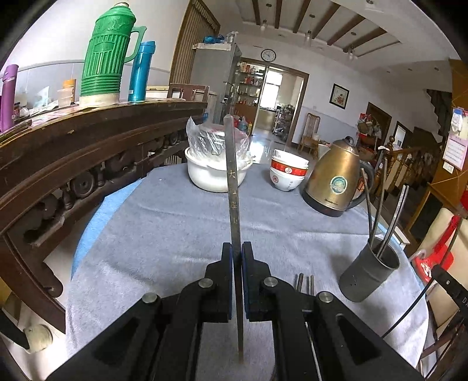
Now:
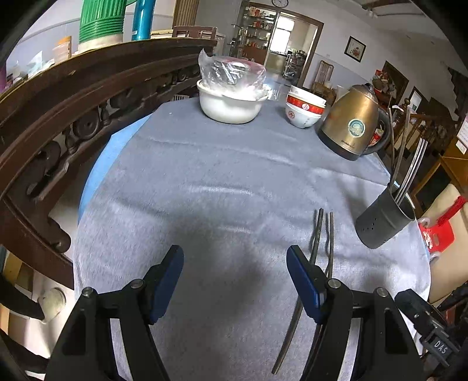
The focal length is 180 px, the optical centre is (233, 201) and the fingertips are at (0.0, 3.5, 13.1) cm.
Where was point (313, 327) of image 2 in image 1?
out of view
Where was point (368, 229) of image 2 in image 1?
[352, 285]
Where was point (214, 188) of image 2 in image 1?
[197, 259]
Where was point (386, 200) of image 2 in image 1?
[366, 256]
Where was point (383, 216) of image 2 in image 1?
[364, 272]
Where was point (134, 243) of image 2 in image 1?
[122, 305]
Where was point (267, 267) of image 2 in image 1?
[246, 333]
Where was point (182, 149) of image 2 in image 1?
[169, 219]
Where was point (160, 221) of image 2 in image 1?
[147, 287]
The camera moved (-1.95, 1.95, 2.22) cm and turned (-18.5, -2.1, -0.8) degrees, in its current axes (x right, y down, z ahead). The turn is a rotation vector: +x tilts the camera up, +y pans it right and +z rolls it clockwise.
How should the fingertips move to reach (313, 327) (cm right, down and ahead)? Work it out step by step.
In image 1: out of view, so can't triangulate
Depth ≈ 16.2 cm
Right of the camera ≈ 9.8 cm
Down from the camera ≈ 15.4 cm
From the fingertips = (right, down, depth) - fingertips = (9.8, 15.4, 16.2) - (0.0, 3.5, 13.1) = (9.8, 11.9, 3.1) cm
Between the fingers? no
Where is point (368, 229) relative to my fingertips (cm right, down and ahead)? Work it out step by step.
In image 1: (352, 285)
Lens distortion: too large to triangulate
Depth ≈ 24.1 cm
Right of the camera ≈ 23.2 cm
Down from the camera ≈ 4.9 cm
From the fingertips = (right, down, depth) - fingertips = (23.2, 4.9, 24.1) - (0.0, 3.5, 13.1) = (23.2, 1.4, 11.0) cm
Between the fingers? no
